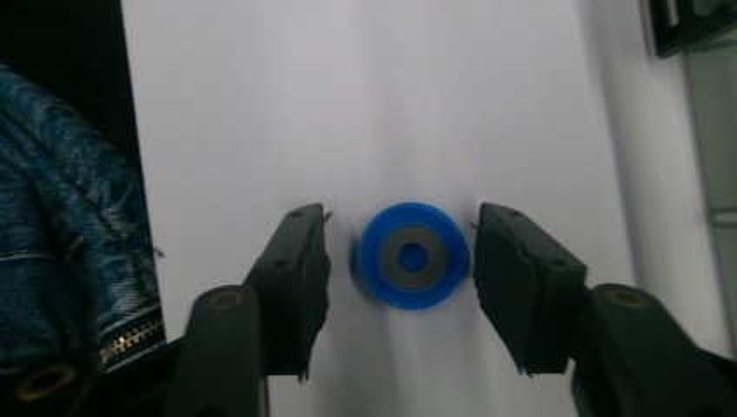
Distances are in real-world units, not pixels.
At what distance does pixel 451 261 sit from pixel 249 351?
0.064m

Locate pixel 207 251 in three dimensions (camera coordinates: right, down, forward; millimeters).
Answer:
(-48, 13, 112)

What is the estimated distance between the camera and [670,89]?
0.354 ft

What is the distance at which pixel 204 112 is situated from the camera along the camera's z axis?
112mm

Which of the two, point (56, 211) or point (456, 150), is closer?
point (456, 150)

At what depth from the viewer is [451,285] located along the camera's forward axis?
0.335 feet

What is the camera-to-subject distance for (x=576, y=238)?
10.9 centimetres

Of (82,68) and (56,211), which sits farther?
(82,68)

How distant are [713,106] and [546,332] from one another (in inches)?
3.59

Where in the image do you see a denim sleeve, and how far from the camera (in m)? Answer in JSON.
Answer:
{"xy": [59, 226], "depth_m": 0.160}

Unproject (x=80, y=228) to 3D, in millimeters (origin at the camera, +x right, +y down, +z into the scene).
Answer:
(-120, 8, 156)

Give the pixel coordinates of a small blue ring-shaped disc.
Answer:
(411, 254)

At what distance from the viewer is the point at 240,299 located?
0.062 metres

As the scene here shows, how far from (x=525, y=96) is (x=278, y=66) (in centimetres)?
7.3

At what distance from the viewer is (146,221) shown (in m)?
0.168

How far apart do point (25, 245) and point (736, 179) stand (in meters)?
0.233

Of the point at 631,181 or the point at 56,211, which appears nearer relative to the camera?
the point at 631,181

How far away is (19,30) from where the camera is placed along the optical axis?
0.653ft

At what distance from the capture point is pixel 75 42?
0.197 m
